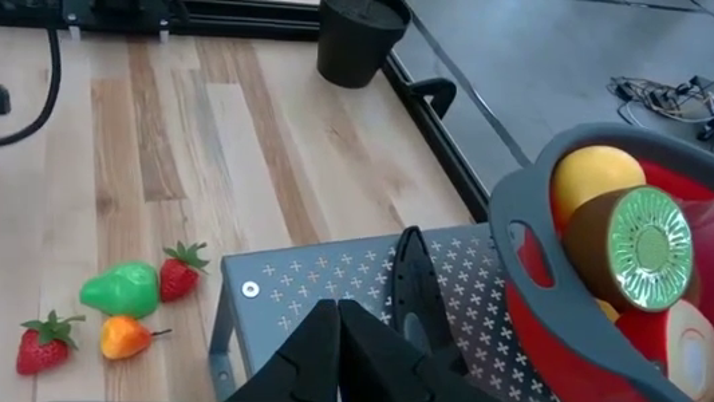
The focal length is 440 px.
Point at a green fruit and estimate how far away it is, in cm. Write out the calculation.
Location: (122, 292)
Edge pixels: (81, 290), (158, 290)
Size in pixels = 158 - 81 = 77 px
Real size: about 6.1 cm
Depth = focal length * real size / size in pixels = 440 * 6.1 / 77 = 34.9 cm
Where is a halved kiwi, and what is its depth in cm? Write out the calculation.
Location: (627, 235)
Edge pixels: (601, 195), (668, 306)
Size in pixels = sqrt((668 - 601)^2 + (306 - 195)^2) = 130 px
Real size: about 5.0 cm
Depth = focal length * real size / size in pixels = 440 * 5.0 / 130 = 16.9 cm
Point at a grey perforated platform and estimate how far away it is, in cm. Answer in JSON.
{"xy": [279, 280], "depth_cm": 23.9}
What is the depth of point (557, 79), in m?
2.644
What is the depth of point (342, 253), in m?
0.259
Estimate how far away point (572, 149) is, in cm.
23.3
